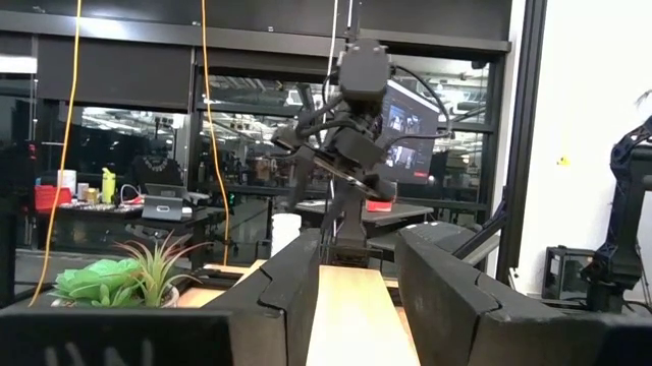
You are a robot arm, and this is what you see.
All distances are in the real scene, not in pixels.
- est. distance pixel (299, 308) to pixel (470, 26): 378 centimetres
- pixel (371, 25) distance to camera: 317 centimetres
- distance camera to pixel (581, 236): 289 centimetres
